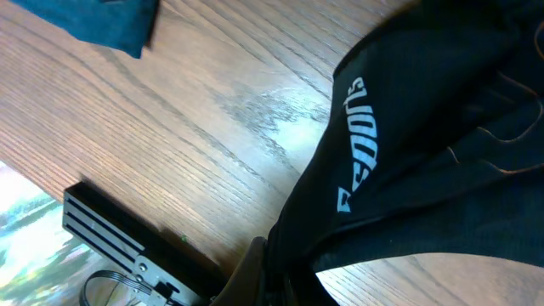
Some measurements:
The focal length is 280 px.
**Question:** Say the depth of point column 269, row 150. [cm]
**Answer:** 20.1 centimeters, roughly.

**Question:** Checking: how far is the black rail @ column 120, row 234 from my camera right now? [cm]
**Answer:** About 27.5 centimeters from the camera.

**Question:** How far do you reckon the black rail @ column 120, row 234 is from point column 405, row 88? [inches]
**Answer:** About 11.1 inches apart.

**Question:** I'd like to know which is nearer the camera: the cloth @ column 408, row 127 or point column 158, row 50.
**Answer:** The closer one is the cloth @ column 408, row 127.

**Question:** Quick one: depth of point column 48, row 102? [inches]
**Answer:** 10.5 inches from the camera.

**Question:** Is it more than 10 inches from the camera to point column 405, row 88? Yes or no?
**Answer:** No.

